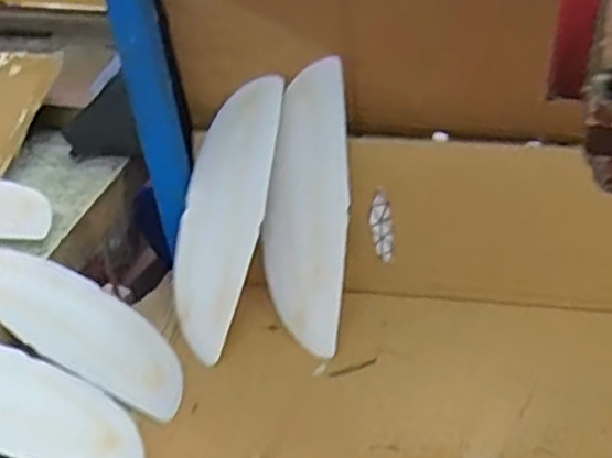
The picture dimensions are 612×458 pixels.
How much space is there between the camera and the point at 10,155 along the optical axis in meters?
0.719

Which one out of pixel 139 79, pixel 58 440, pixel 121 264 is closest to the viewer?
pixel 58 440

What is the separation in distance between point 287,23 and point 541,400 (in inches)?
12.82

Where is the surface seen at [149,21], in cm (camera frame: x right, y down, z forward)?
(-11.2, -14.8, 55.2)

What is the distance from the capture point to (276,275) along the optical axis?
0.616 m

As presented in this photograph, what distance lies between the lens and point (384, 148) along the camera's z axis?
1.909 ft

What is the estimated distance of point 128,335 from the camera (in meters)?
0.587

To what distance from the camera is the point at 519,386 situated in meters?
0.548

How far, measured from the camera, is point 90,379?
566mm

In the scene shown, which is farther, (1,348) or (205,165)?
(205,165)

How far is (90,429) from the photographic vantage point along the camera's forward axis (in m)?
0.525

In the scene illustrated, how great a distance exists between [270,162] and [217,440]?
0.210m

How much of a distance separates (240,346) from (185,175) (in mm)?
147

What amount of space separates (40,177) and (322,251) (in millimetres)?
295

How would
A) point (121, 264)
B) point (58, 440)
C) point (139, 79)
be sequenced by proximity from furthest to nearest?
point (121, 264), point (139, 79), point (58, 440)

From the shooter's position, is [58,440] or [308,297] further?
[308,297]

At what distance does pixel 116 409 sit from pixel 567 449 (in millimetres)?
308

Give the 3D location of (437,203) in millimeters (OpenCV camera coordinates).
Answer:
(104, -21, 609)

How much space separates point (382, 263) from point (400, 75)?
0.150 m

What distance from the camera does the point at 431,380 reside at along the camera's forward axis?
55.9cm

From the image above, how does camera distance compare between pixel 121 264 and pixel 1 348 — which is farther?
pixel 121 264

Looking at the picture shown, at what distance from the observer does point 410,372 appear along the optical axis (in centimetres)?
56.6

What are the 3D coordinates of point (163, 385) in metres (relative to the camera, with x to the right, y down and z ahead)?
(-0.105, 0.116, 0.571)
